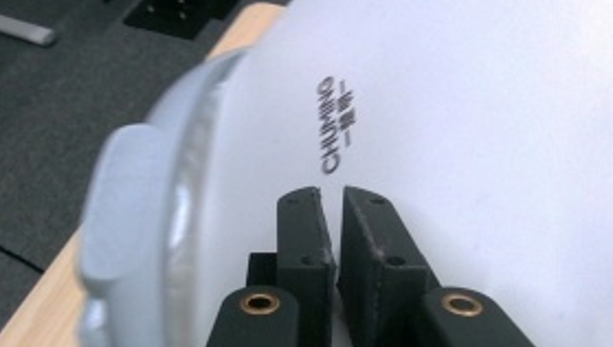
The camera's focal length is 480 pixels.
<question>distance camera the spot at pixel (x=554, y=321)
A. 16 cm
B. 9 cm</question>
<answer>B</answer>
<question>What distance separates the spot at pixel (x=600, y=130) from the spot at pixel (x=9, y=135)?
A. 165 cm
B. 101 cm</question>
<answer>A</answer>
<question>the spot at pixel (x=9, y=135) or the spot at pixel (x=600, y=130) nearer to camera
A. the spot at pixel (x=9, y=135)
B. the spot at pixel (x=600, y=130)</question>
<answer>B</answer>
